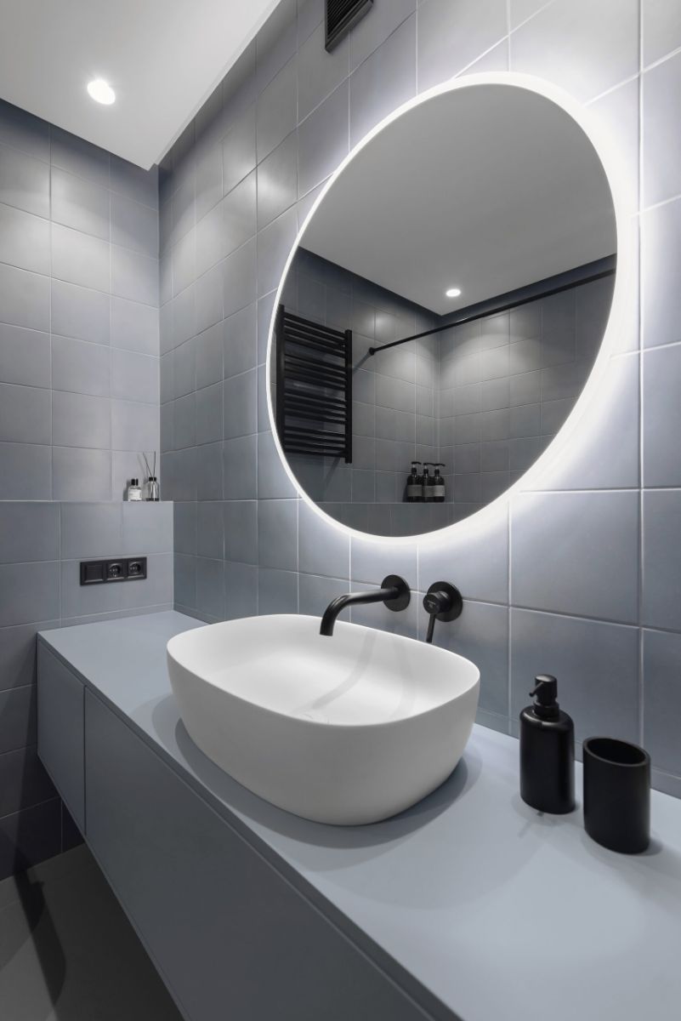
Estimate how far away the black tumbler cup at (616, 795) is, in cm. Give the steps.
Opposite edges: (616, 738), (616, 852)
Real size ≈ 14.1 cm
Size in the image = 852 - 738 = 114 px
Focal length ≈ 480 px
Distance = focal length · real size / size in the image = 480 · 14.1 / 114 = 59.4 cm
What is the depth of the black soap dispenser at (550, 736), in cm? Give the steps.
Opposite edges: (546, 675), (547, 814)
Real size ≈ 19.5 cm
Size in the image = √((547 - 546)² + (814 - 675)²) = 139 px
Distance = focal length · real size / size in the image = 480 · 19.5 / 139 = 67.3 cm
